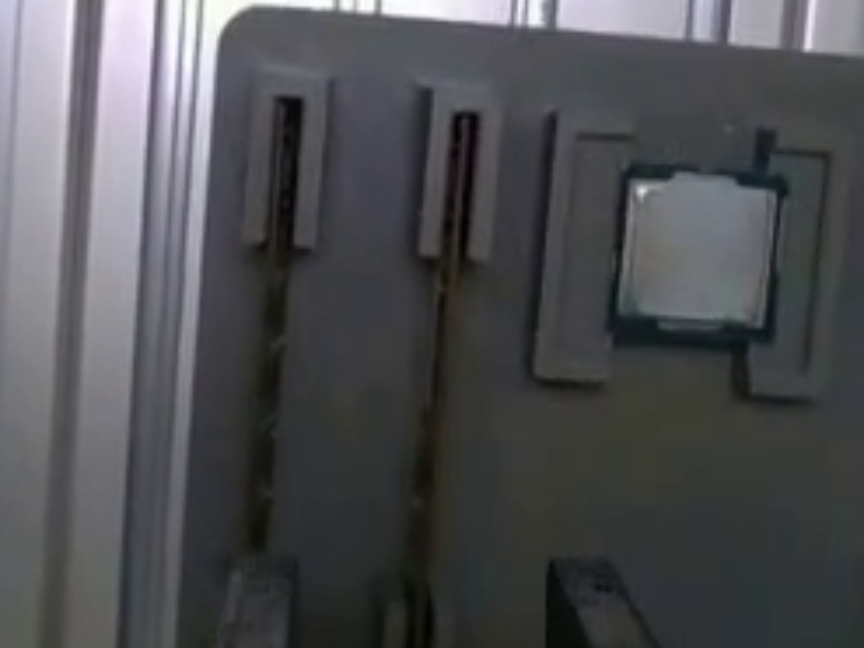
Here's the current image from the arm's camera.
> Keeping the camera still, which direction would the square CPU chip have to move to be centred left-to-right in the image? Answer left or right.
left
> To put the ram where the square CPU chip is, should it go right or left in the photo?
right
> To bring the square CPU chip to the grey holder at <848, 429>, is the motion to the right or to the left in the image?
right
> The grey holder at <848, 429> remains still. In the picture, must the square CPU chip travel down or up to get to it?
down
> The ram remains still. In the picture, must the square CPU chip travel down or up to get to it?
down
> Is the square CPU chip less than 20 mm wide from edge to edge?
no
